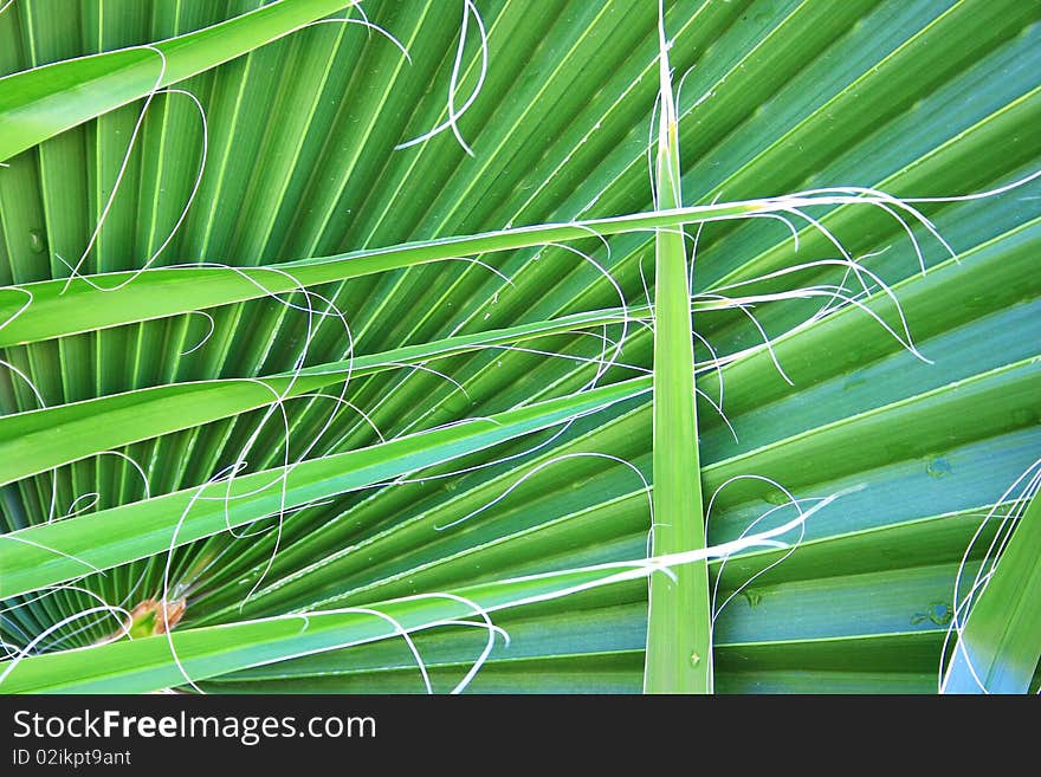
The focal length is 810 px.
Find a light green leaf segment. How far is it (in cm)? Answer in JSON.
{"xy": [677, 442], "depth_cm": 52.6}
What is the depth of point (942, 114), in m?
0.560
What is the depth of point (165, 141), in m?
0.620
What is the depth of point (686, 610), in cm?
49.7
